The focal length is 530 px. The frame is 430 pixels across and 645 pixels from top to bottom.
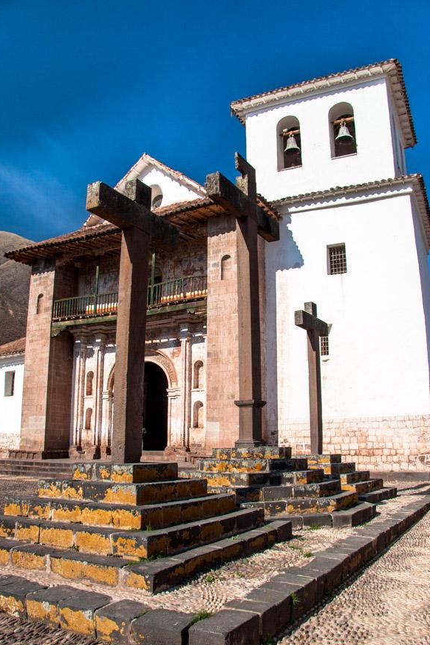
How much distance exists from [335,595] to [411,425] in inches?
390

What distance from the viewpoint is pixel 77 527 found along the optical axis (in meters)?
3.93

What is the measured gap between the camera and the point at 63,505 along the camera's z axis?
13.9 ft

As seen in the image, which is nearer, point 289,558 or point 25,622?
point 25,622

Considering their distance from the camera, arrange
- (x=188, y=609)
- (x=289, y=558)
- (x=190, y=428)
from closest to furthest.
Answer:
(x=188, y=609) < (x=289, y=558) < (x=190, y=428)

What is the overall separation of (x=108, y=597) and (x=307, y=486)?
12.1ft

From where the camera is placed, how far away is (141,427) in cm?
506

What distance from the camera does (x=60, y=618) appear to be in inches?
116

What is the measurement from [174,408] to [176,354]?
1605 millimetres

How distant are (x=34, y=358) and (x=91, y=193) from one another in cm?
1360

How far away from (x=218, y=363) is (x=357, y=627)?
10.9 meters

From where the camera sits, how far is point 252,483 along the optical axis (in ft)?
20.1

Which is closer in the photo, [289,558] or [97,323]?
[289,558]

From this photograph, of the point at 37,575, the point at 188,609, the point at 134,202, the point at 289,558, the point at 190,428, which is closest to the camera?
the point at 188,609

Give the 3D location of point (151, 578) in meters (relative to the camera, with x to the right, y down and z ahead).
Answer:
(-0.38, 1.54, 3.21)

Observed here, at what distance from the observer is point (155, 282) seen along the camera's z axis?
17.7 metres

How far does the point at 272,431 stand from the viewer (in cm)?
1415

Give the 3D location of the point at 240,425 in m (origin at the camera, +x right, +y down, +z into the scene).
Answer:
(0.34, 1.37, 7.10)

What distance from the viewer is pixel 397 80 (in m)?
15.2

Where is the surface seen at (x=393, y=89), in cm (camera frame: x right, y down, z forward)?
(521, -680, 1554)

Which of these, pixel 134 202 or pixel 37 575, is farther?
pixel 134 202

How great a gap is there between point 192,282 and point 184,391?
129 inches

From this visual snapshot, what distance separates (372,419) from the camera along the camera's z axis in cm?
1317
